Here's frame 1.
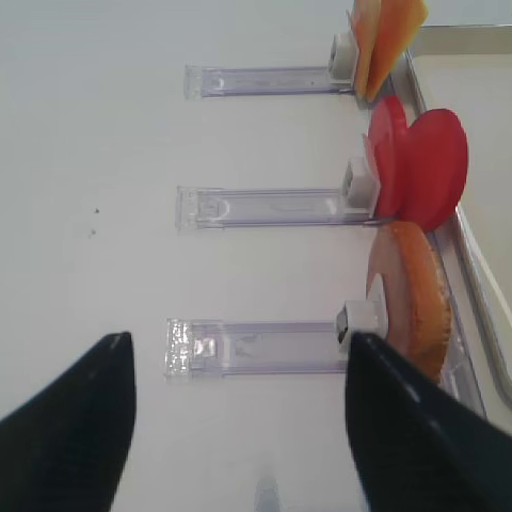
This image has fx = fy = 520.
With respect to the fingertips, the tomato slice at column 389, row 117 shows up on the right side of the frame.
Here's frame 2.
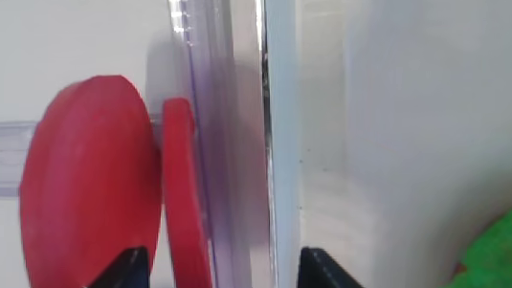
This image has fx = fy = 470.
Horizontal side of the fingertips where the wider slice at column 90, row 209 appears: left
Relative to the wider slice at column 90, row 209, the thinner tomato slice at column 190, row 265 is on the right in the image.
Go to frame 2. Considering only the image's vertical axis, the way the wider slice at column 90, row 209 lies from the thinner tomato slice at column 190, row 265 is up.
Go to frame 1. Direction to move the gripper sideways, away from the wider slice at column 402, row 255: left.
